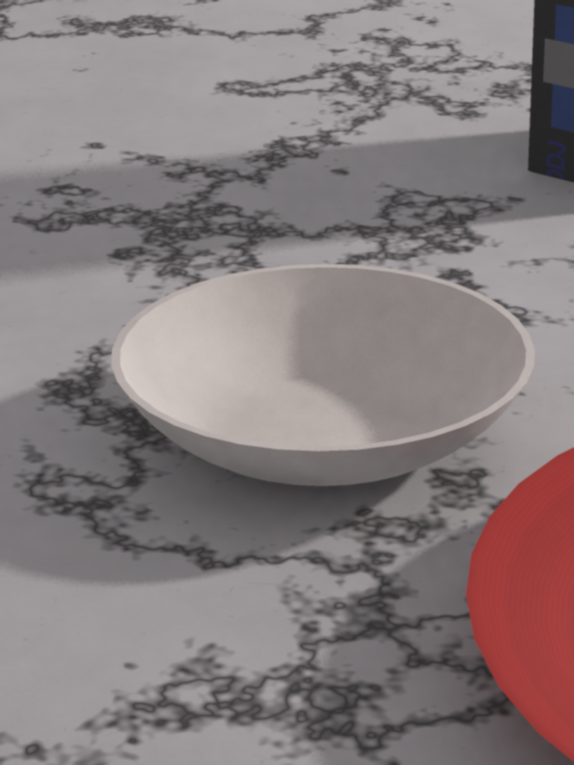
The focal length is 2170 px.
The bowl at (323, 370) sits 31.3 inches from the camera.
Measured in 3D, the distance from the spot at (359, 350) to the bowl at (323, 370) is 0.6 inches.
The range from the camera to the spot at (519, 559) is 25.5 inches.
In the depth comparison of the spot at (142, 252) and the spot at (46, 122), the closer one is the spot at (142, 252).
Going straight from the spot at (46, 122) to the spot at (525, 350) covers 15.0 inches.
